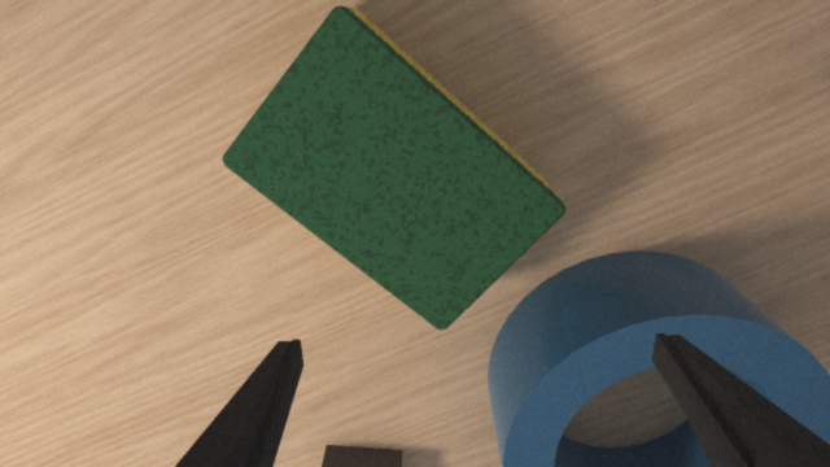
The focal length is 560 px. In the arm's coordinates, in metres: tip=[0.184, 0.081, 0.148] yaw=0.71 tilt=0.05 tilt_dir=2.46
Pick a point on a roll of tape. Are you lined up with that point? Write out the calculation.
Roll of tape: pixel (614, 340)
Where the gripper would land: (457, 224)
Error right in the image ≈ 0.046 m
Error up in the image ≈ -0.032 m
Image right, in the arm's axes = (cos(yaw), sin(yaw)) = (cos(0.71), sin(0.71)) = (0.758, 0.652)
Image up, in the arm's axes = (-sin(yaw), cos(yaw)) = (-0.652, 0.758)
Move = error right × image right + error up × image up = 0.046 × (0.758, 0.652) + (-0.032) × (-0.652, 0.758) = (0.056, 0.006) m
Target = tip + move = (0.184, 0.081) + (0.056, 0.006) = (0.240, 0.087) m
Distance to move = √(0.056² + 0.006²) = 0.056 m
Lined up (within 0.02 m)? 0.056 ≥ 0.02, so no
